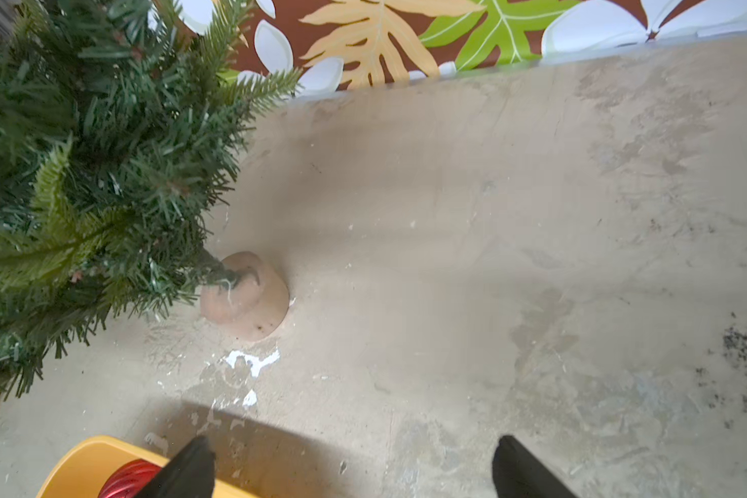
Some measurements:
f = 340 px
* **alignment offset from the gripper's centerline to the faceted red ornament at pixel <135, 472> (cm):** 18.0 to the left, then 18.3 down
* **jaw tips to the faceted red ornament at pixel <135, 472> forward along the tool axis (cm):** 11.5
